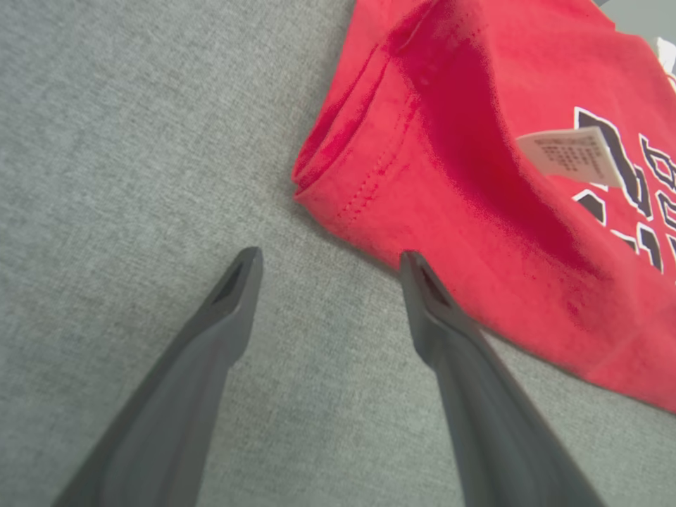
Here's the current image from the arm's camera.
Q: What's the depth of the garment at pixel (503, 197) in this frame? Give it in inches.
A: Approximately 5.1 in.
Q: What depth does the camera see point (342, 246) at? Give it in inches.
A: Approximately 4.8 in.
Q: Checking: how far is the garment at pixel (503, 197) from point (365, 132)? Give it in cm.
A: Approximately 5.8 cm.
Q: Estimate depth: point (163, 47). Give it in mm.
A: Approximately 101 mm.
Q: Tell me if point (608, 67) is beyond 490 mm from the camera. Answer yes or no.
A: No.
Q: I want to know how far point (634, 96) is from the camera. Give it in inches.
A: Approximately 9.0 in.
